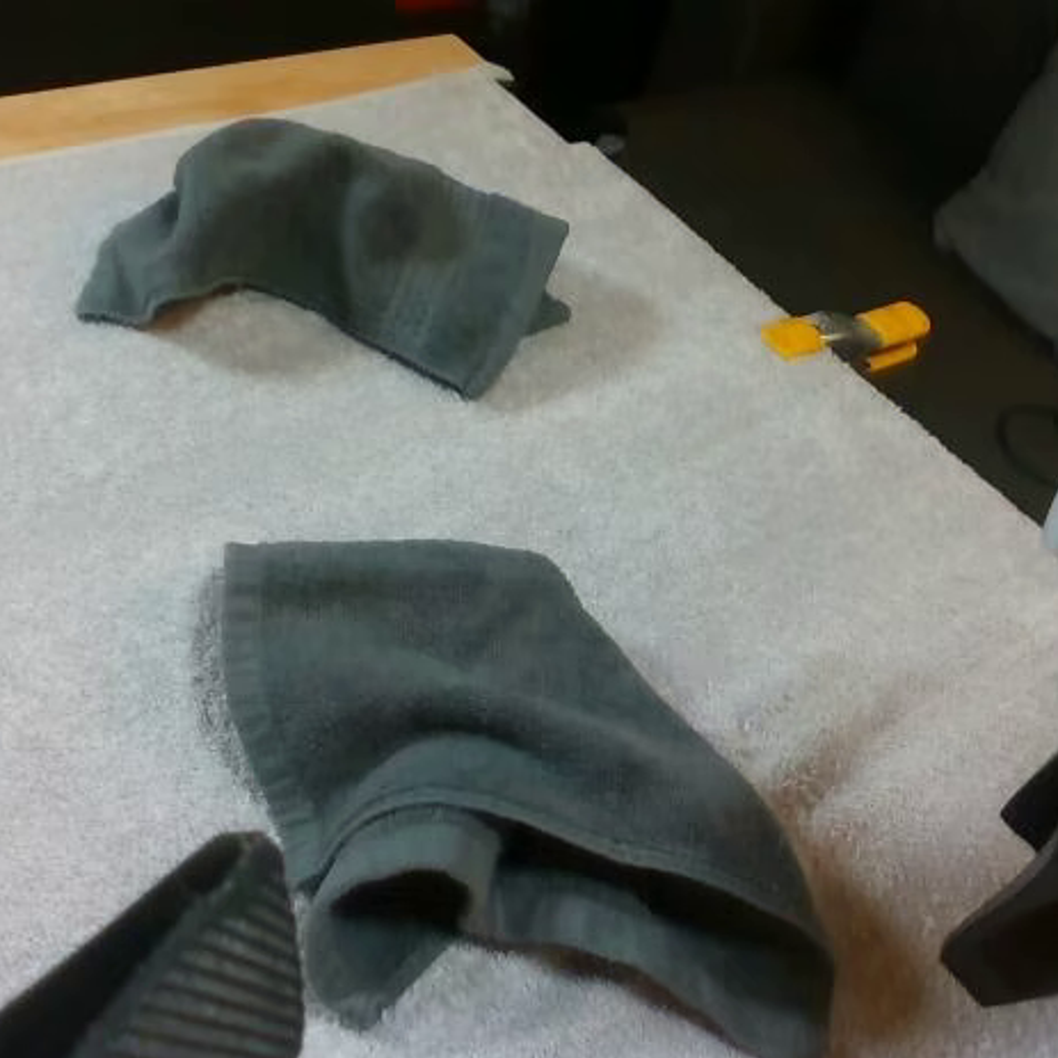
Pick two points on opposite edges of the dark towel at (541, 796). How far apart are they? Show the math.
Actual size ≈ 19.0 cm
Edges: (255, 770), (771, 817)
Size in pixels = √((771 − 255)² + (817 − 770)²) = 518 px
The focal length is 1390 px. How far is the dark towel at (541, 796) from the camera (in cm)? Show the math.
Distance from the camera = focal length × actual size / size in pixels = 1390 × 19.0 / 518 = 51.0 cm
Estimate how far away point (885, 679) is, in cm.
64.9
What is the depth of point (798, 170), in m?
1.466
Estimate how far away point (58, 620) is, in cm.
53.4
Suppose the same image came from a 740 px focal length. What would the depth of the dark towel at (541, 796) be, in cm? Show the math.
Distance from the camera = focal length × actual size / size in pixels = 740 × 19.0 / 518 = 27.1 cm
